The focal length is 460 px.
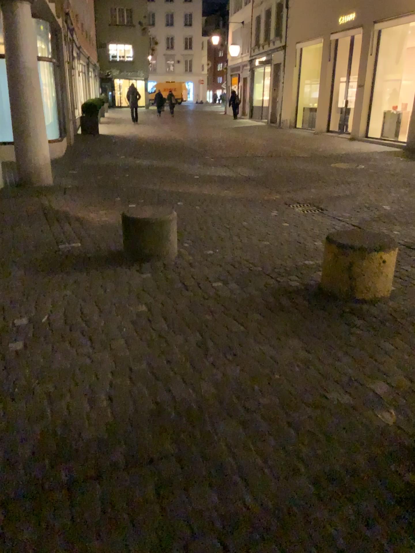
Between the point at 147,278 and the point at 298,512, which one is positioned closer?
the point at 298,512

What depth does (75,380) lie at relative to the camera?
229 centimetres

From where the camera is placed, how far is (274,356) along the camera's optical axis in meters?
2.51

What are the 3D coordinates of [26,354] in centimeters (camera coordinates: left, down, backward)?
(99, 46, -253)

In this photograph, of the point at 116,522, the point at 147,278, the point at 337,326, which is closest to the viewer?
the point at 116,522

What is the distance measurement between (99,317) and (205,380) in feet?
3.27

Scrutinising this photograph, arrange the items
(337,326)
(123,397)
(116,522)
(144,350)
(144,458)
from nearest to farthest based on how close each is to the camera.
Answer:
(116,522), (144,458), (123,397), (144,350), (337,326)

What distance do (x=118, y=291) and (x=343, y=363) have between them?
5.50ft

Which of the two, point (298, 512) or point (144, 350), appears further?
point (144, 350)

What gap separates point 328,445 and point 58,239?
3547 mm

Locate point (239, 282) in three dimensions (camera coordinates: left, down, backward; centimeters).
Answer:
(-26, 10, -356)

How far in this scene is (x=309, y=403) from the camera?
211 cm

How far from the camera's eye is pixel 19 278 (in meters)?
3.64

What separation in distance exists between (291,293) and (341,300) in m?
0.35

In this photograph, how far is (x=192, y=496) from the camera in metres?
1.60

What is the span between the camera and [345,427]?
1950 mm

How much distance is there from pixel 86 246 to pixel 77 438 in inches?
109

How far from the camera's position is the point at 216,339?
269cm

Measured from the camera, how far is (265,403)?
2090 millimetres

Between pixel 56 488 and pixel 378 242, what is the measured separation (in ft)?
8.49

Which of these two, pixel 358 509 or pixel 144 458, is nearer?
pixel 358 509

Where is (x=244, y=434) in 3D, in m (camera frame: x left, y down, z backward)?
(-0.16, 0.68, -1.91)

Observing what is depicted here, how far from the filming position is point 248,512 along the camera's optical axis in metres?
1.53
